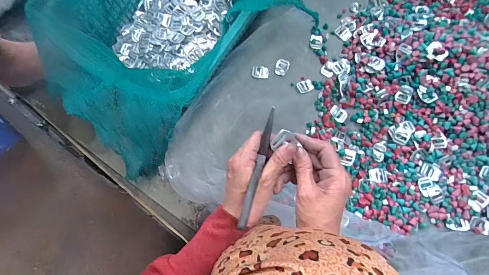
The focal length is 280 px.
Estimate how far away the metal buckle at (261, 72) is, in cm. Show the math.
Endpoints: (251, 72), (269, 72)
Real span ≈ 4.2 cm
Span in pixels = 269 − 251 = 18 px
Distance from the camera = focal length × real span / span in pixels = 280 × 4.2 / 18 = 65.3 cm
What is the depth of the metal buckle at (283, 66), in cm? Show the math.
Endpoints: (284, 59), (278, 75)
Real span ≈ 4.2 cm
Span in pixels = √((284 − 278)² + (75 − 59)²) = 17 px
Distance from the camera = focal length × real span / span in pixels = 280 × 4.2 / 17 = 69.2 cm
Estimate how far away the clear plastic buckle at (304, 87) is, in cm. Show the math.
Endpoints: (296, 89), (311, 82)
Real span ≈ 3.9 cm
Span in pixels = √((311 − 296)² + (89 − 82)²) = 17 px
Distance from the camera = focal length × real span / span in pixels = 280 × 3.9 / 17 = 64.2 cm
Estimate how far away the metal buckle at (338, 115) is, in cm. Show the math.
Endpoints: (330, 109), (346, 119)
Real span ≈ 4.2 cm
Span in pixels = √((346 − 330)² + (119 − 109)²) = 19 px
Distance from the camera = focal length × real span / span in pixels = 280 × 4.2 / 19 = 61.9 cm
